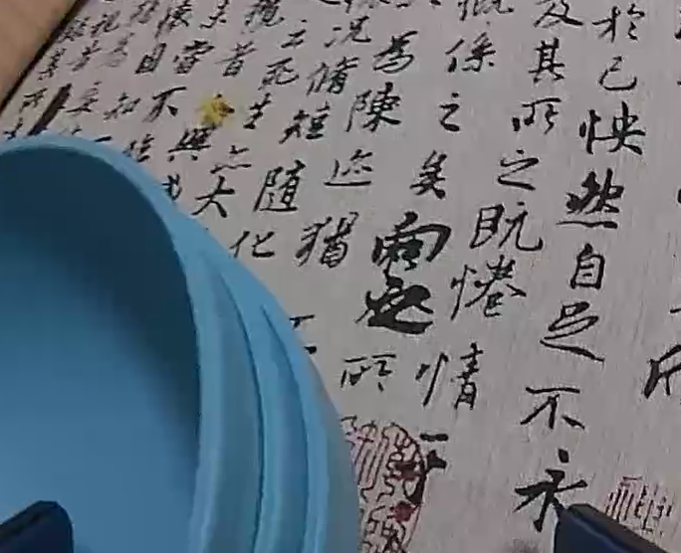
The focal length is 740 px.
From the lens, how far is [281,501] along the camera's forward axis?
10.5cm

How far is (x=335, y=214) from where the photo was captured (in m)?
0.262

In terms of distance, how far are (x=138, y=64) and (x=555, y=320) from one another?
0.276m

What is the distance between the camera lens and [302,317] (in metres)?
0.245

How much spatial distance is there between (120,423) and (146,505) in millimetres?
22

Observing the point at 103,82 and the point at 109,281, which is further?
the point at 103,82

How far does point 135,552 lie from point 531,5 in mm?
244

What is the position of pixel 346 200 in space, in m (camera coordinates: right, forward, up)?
(0.002, 0.264, 0.027)

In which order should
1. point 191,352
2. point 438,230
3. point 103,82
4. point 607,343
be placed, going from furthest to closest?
1. point 103,82
2. point 438,230
3. point 607,343
4. point 191,352

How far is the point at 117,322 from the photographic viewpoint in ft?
0.576

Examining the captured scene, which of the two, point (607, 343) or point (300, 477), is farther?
point (607, 343)

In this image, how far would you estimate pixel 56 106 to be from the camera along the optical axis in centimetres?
40.3

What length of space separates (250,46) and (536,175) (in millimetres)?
170

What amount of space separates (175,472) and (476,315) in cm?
10.1

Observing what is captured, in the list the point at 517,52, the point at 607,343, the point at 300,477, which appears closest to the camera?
the point at 300,477

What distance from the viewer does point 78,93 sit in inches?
15.67

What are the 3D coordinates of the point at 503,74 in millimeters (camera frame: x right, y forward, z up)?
(60, 264, 75)

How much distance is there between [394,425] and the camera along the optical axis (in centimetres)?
21.0

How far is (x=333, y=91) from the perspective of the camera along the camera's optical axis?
299 millimetres

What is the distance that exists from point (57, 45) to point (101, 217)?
13.29 inches

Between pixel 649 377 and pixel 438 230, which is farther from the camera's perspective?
pixel 438 230

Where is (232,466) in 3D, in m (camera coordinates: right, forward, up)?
(-0.015, 0.099, -0.026)

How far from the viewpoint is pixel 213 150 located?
312mm
